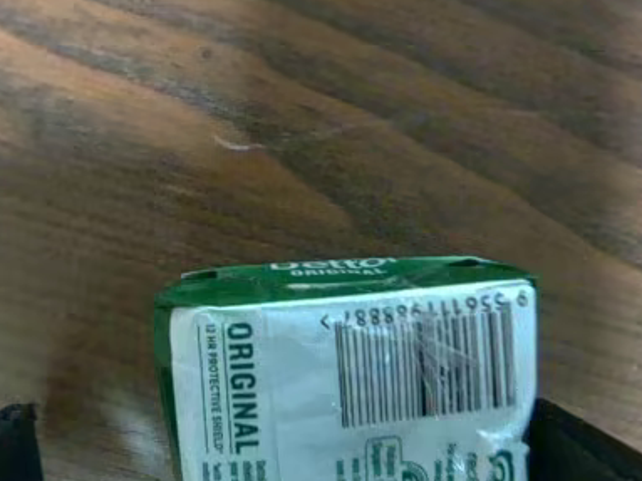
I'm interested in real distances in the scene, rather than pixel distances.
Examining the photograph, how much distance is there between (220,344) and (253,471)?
0.018 meters

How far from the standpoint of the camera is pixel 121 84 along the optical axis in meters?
0.091

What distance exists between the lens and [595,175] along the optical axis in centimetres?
10.7

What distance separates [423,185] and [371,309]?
0.121 ft

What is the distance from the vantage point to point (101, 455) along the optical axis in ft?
0.320

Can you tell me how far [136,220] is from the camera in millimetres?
94

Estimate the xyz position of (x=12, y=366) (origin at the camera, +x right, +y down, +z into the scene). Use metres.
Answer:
(-0.056, 0.023, 0.093)

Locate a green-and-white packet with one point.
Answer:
(354, 393)

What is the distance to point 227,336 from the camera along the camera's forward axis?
0.225 ft

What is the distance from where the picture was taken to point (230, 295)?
74 millimetres

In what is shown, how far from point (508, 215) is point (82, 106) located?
80 millimetres

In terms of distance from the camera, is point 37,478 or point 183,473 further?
point 37,478

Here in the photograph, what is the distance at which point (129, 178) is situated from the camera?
0.306 feet

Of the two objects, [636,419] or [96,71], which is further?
[636,419]

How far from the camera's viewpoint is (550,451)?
87 millimetres

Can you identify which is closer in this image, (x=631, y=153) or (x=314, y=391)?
(x=314, y=391)

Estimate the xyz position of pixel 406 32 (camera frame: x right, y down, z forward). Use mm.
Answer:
(15, -37, 99)
